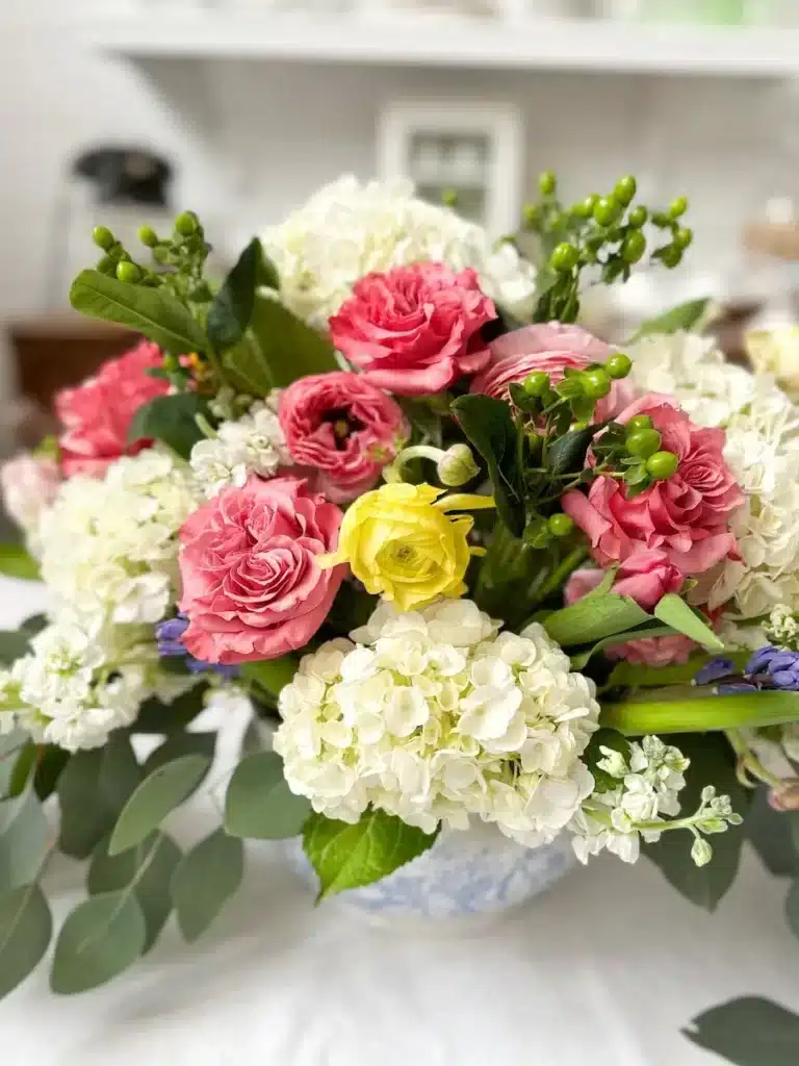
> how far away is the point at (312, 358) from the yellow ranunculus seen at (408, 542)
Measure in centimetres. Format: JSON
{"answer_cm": 17.0}
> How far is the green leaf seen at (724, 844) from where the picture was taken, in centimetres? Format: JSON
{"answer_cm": 67.9}
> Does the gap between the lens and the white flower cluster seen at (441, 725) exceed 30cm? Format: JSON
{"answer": true}
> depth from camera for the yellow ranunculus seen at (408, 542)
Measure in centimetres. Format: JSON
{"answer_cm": 56.5}
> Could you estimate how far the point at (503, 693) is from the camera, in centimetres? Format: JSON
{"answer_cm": 56.5}
